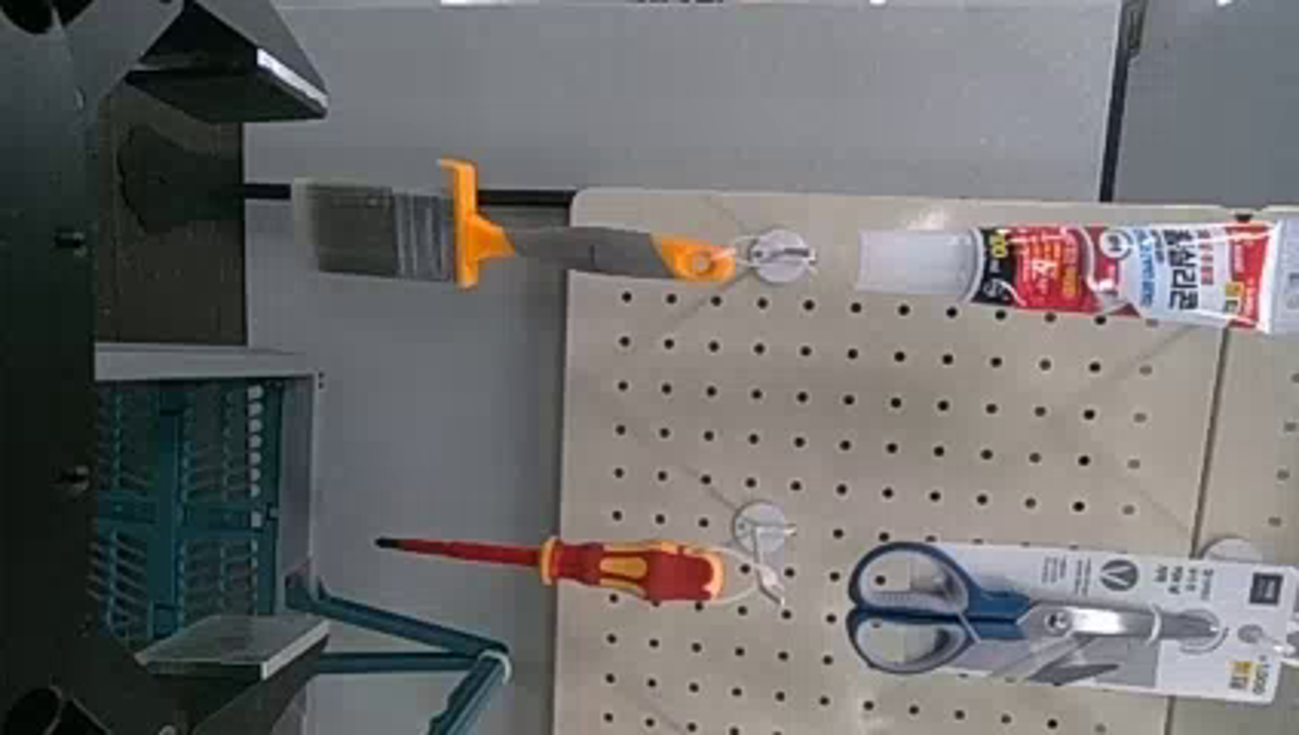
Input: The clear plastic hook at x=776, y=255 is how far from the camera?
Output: 41.1 centimeters
